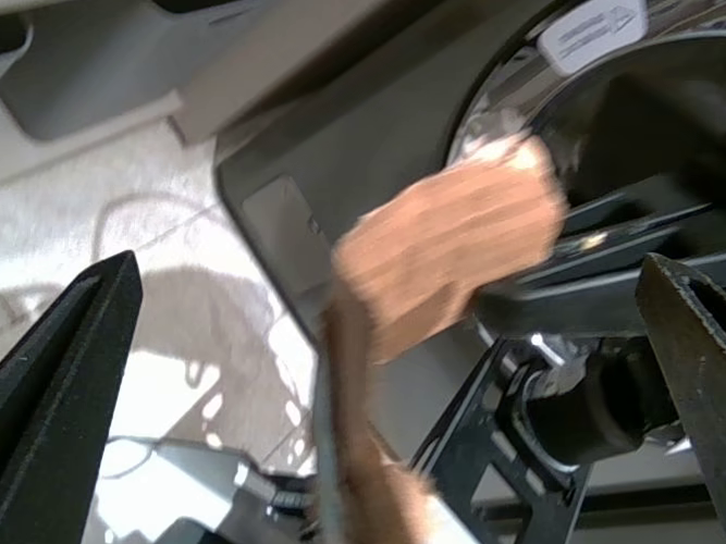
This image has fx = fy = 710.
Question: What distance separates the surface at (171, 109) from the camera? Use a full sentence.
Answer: Along the camera's viewing axis, the surface at (171, 109) is 99.0 cm out.

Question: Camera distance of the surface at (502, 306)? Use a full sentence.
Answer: In camera coordinates, the surface at (502, 306) has a depth of 14.7 cm.

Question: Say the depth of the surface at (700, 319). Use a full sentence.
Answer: Relative to the camera, the surface at (700, 319) sits at a depth of 10.7 cm.

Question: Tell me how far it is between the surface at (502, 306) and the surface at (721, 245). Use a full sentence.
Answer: The actual distance between the surface at (502, 306) and the surface at (721, 245) is close to 5.8 cm.

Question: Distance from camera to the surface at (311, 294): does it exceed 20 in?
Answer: yes

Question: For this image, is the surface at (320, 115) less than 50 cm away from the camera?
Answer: no

